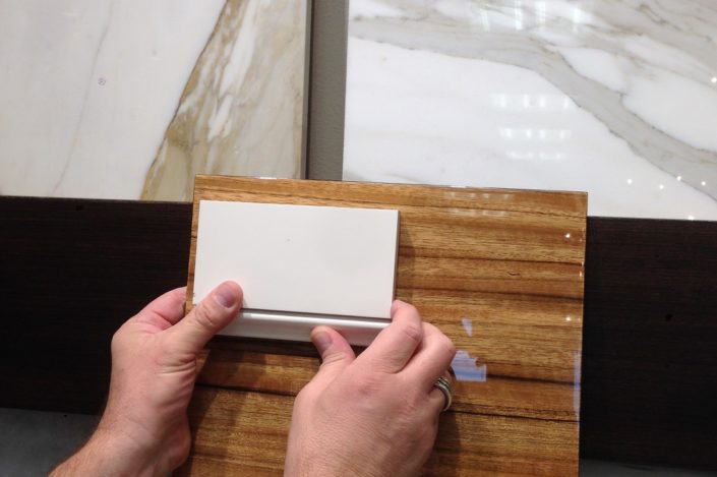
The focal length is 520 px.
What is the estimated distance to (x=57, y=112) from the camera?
592 millimetres

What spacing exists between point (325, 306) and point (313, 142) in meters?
0.26

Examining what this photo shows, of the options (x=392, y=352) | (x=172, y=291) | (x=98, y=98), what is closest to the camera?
(x=392, y=352)

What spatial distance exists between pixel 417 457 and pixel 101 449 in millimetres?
259

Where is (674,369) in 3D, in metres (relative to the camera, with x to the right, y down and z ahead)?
(0.29, 0.12, 0.48)

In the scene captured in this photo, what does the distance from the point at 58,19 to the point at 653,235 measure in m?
0.67

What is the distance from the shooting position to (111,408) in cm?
43

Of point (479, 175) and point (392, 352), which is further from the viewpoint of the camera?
point (479, 175)

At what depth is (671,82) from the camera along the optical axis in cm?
52

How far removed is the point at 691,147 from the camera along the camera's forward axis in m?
0.51

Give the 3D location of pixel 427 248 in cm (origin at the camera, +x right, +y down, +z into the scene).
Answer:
(5, 1, 41)

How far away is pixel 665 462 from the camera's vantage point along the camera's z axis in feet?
1.60

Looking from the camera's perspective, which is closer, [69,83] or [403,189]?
[403,189]

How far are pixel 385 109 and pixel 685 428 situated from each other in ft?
1.37

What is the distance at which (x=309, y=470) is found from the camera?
0.35 meters

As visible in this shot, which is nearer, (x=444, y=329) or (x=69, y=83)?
(x=444, y=329)

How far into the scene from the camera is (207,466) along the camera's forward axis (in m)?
0.42

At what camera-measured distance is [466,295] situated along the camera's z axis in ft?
1.34

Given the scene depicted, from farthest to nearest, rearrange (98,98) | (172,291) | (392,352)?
(98,98) > (172,291) > (392,352)

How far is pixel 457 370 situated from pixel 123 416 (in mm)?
270

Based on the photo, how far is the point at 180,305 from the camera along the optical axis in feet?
1.62

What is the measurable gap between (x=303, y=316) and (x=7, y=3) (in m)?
0.53

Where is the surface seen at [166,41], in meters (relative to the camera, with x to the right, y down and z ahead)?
(-0.21, -0.22, 0.58)
